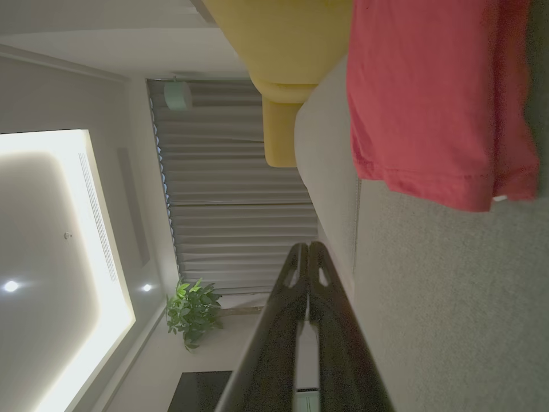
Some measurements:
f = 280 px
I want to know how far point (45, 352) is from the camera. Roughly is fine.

97 inches

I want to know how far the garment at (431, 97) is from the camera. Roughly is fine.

5 inches

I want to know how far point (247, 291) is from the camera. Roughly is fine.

171 inches

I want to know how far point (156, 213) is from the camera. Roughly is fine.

156 inches

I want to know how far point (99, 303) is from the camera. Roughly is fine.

127 inches

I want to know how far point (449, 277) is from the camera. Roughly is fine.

7 inches

